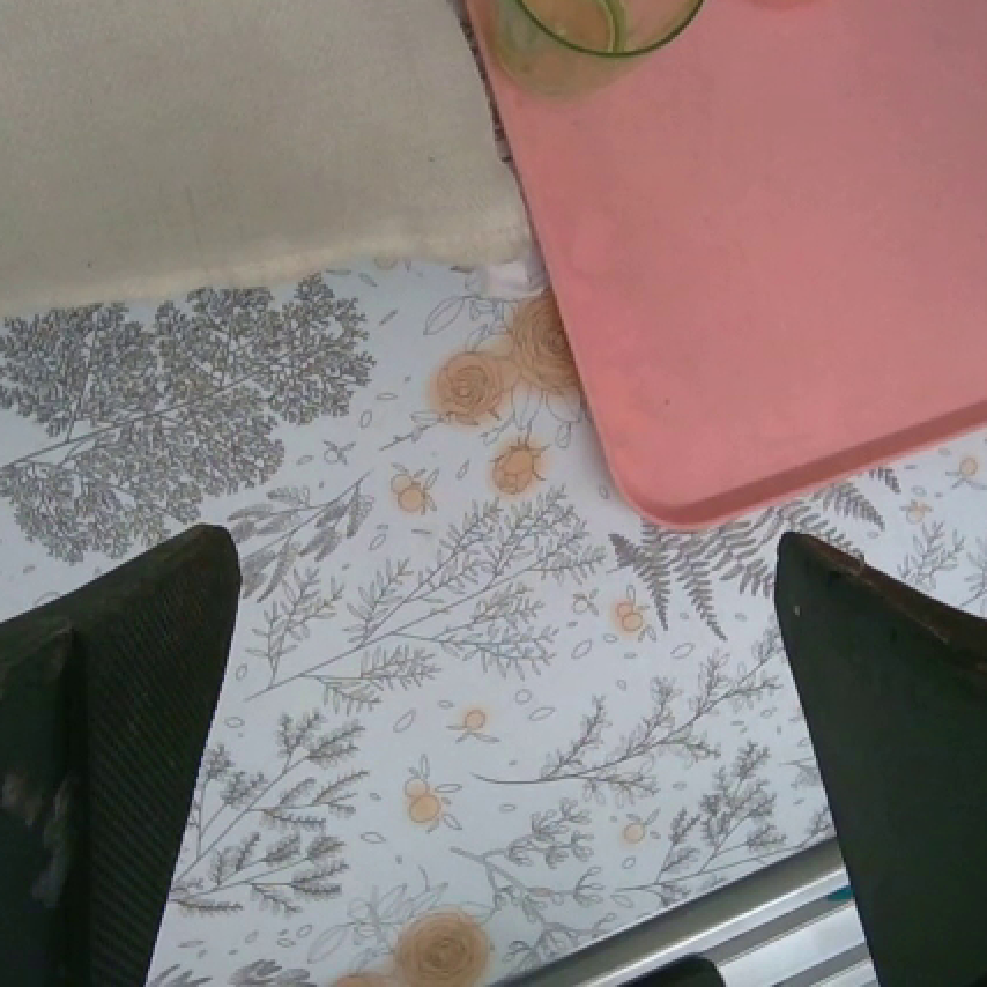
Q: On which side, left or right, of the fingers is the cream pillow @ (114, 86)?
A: Left, as far as I can tell.
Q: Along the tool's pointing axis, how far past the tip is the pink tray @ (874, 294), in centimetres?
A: 22.4cm or so.
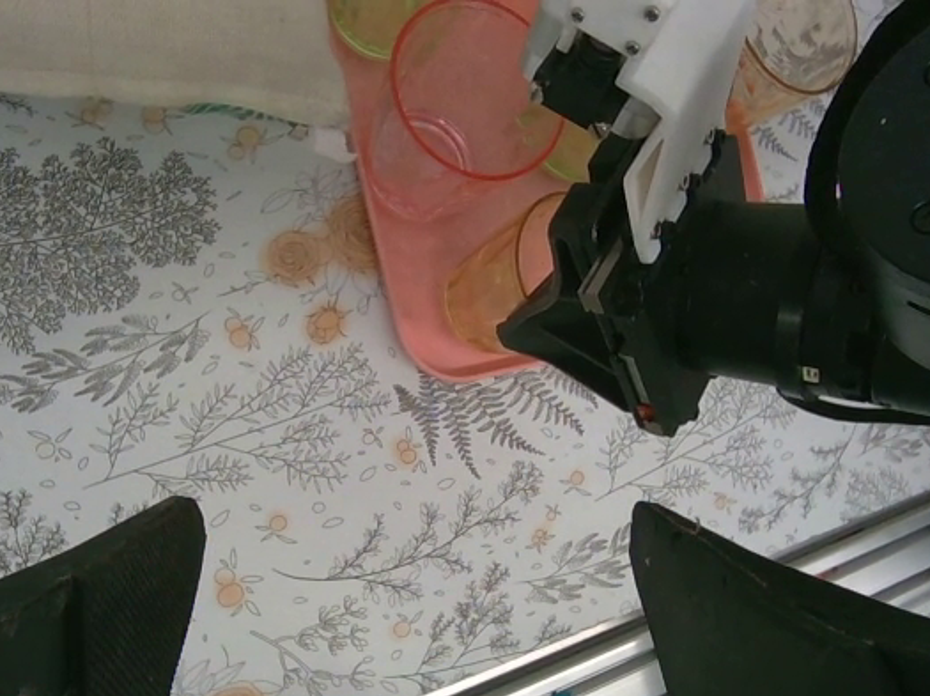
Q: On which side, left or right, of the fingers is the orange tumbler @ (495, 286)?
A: Right, as far as I can tell.
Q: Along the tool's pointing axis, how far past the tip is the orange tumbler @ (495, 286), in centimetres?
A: 20.5cm or so.
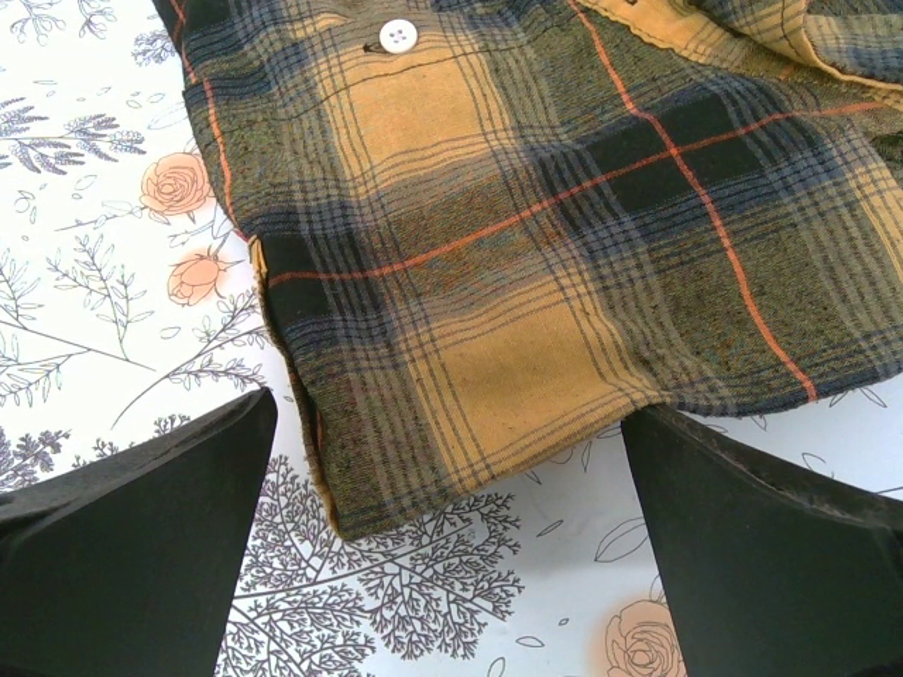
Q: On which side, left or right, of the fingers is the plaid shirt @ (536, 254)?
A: Right, as far as I can tell.
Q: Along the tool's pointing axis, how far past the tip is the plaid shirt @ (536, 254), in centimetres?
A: 3.8cm or so.
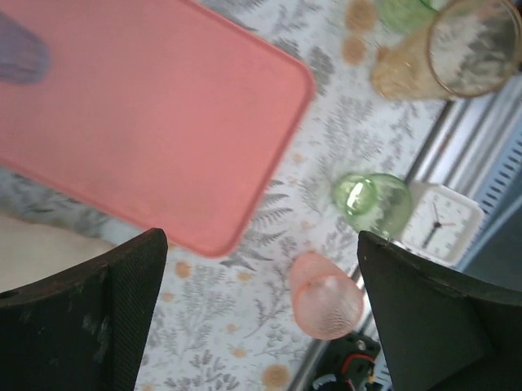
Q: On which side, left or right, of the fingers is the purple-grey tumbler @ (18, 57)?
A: Left, as far as I can tell.
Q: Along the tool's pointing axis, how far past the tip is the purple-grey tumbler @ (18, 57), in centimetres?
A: 23.0cm or so.
